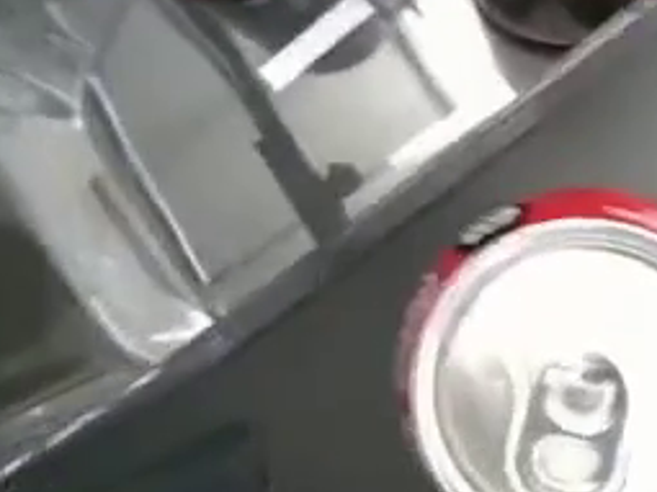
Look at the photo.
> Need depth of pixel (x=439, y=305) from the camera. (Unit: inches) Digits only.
5
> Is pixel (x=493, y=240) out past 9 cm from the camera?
Yes.
